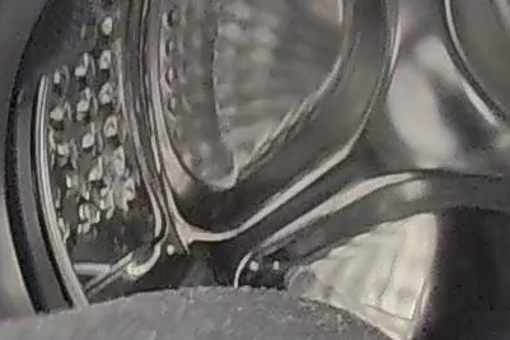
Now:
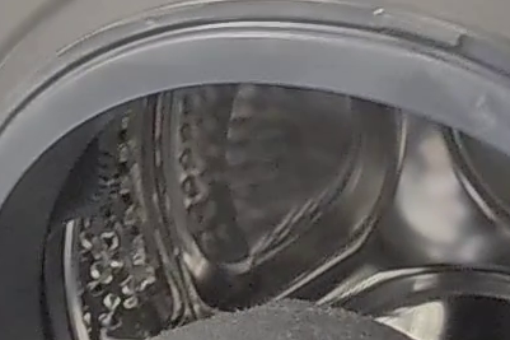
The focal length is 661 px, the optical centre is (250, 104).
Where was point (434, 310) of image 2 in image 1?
[425, 225]
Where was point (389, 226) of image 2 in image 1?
[378, 136]
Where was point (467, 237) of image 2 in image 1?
[460, 150]
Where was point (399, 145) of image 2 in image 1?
[393, 44]
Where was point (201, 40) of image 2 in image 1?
out of view
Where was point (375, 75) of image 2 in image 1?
out of view
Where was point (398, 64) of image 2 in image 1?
out of view
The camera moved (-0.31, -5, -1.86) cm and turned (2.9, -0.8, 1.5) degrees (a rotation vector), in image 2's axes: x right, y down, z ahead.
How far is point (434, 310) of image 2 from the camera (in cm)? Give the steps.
In image 1: (425, 225)
Lens distortion: too large to triangulate
Depth ≈ 48.8 cm
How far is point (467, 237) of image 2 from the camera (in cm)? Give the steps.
In image 1: (460, 150)
Lens distortion: too large to triangulate
Depth ≈ 44.8 cm
